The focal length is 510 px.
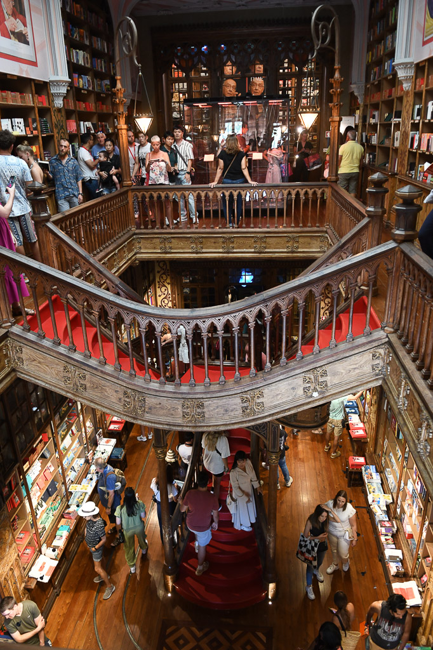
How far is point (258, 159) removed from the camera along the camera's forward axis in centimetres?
999

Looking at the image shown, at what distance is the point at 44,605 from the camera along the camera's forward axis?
5695 mm

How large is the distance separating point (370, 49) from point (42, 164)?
26.5ft

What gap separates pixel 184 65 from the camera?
41.3ft

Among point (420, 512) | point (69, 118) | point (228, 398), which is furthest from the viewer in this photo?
point (69, 118)

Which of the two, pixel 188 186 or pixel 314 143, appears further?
pixel 314 143

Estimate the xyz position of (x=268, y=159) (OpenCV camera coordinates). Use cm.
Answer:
(103, -330, 1020)

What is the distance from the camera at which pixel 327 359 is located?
3.95 metres

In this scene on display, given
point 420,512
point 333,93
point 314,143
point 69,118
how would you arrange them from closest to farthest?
1. point 420,512
2. point 333,93
3. point 69,118
4. point 314,143

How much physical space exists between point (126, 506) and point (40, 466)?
1.22 m

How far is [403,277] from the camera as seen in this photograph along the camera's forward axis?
3.50m

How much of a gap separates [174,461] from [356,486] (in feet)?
8.91

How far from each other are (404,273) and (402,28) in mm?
6488

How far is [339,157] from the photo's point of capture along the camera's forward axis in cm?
993

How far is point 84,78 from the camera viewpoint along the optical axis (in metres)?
10.1

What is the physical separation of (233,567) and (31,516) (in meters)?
2.44

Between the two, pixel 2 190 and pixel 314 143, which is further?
pixel 314 143

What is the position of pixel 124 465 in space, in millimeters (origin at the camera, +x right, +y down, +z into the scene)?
(-1425, 2185, 7957)

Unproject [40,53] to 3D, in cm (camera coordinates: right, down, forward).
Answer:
(-276, -427, 805)

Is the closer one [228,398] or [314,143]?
[228,398]

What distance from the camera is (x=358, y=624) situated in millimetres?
5395

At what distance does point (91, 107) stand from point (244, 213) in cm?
431

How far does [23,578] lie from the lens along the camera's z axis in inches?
218
